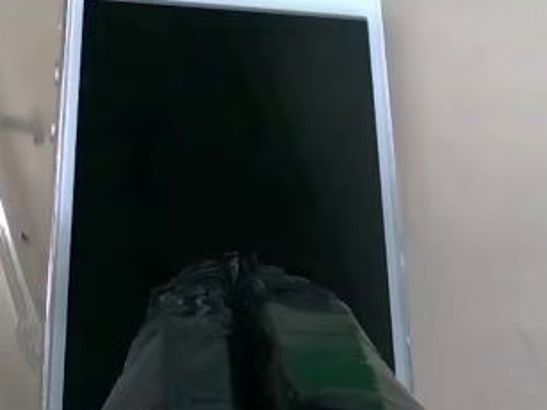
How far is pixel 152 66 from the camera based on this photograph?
0.428 ft

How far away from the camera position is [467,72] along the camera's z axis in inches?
6.22

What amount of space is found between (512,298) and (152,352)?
0.306 feet

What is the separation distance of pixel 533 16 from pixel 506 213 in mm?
48

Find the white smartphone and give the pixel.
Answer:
(223, 113)

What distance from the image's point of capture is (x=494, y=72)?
0.524 feet

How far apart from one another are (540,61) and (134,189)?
0.096 metres

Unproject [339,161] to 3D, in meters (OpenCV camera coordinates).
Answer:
(0.012, -0.008, 0.136)

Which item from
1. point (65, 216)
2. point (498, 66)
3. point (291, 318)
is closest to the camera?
point (291, 318)

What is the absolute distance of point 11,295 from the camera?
11.8 cm

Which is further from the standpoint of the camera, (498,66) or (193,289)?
(498,66)

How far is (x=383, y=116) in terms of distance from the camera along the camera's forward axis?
0.142m

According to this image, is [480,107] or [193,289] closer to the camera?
[193,289]

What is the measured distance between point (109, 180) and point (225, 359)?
6.1 centimetres

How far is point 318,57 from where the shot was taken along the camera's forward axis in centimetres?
14.1

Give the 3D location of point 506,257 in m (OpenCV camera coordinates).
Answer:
(0.045, 0.011, 0.146)

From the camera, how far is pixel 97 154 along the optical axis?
123 mm

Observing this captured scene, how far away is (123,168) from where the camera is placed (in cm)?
12.3
